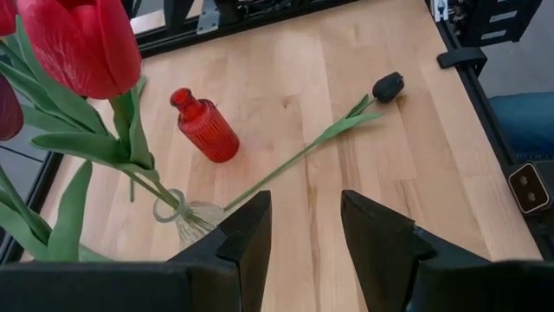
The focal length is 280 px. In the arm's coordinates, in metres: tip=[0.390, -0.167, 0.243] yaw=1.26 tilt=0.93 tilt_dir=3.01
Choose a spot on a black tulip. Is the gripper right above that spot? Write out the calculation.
Black tulip: pixel (387, 85)
Where the gripper would land: (339, 291)
Offset right in the picture ≈ 0.096 m
Offset up in the picture ≈ 0.254 m
Picture right, in the arm's axes = (cos(yaw), sin(yaw)) = (cos(1.26), sin(1.26)) = (0.306, 0.952)
Picture up, in the arm's axes = (-sin(yaw), cos(yaw)) = (-0.952, 0.306)
Move = offset right * picture right + offset up * picture up = 0.096 * (0.306, 0.952) + 0.254 * (-0.952, 0.306) = (-0.212, 0.169) m
Goal = tip + move = (0.390, -0.167) + (-0.212, 0.169) = (0.178, 0.002) m
Distance to move = sqrt((-0.212)^2 + 0.169^2) = 0.271 m
Lined up (within 0.02 m)? 0.271 >= 0.02, so no
